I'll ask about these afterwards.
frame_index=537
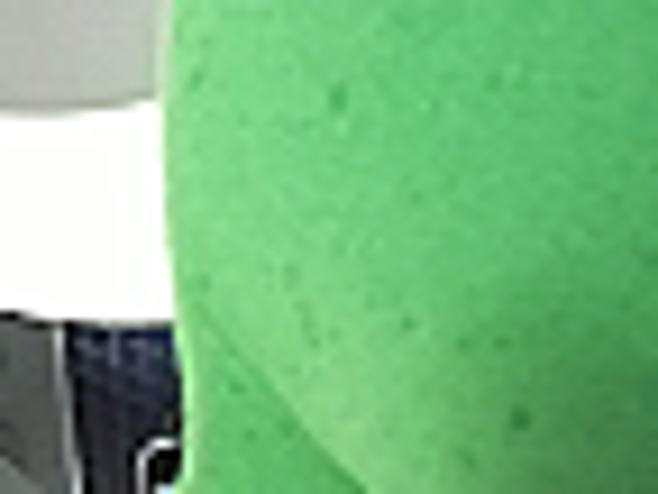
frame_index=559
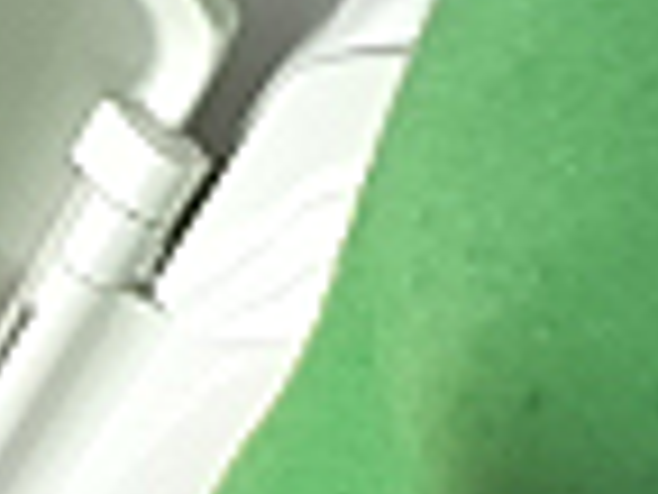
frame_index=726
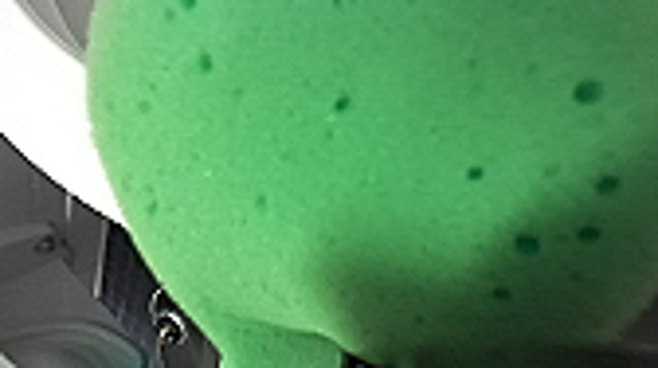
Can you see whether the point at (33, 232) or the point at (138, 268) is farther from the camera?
The point at (138, 268), by depth.

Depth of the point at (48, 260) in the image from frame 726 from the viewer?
It's roughly 843 mm from the lens.

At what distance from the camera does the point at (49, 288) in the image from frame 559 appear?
Somewhere near 217 mm.

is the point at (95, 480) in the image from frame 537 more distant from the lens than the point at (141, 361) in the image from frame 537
yes

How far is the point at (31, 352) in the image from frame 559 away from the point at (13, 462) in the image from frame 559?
The distance is about 37 mm.

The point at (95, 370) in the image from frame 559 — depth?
The camera is 224 mm from the point at (95, 370) in the image from frame 559.

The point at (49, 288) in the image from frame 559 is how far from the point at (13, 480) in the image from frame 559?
Close to 63 mm.

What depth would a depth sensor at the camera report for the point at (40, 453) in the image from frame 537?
Looks like 1210 mm.

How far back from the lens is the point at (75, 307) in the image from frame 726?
Around 782 mm.

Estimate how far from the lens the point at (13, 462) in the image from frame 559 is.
Roughly 235 mm from the viewpoint.

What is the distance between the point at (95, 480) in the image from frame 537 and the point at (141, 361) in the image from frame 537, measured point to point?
Best guess: 309 mm.

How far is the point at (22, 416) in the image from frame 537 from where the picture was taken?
Roughly 1155 mm from the viewpoint.

